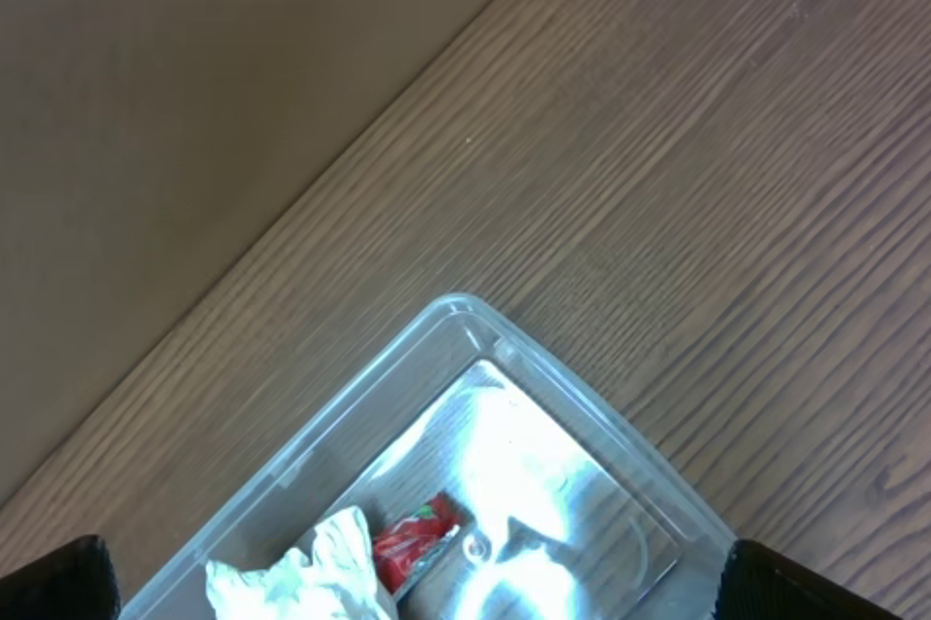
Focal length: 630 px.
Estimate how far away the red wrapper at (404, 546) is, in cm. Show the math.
Physical size ≈ 5.8 cm
Edges: (377, 574), (450, 501)
Size in pixels = √((450 − 377)² + (574 − 501)²) = 103 px
Distance = focal length × physical size ÷ size in pixels = 630 × 5.8 ÷ 103 = 35.5 cm
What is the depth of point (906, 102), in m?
0.363
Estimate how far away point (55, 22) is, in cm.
26.0
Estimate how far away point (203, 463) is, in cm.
42.4
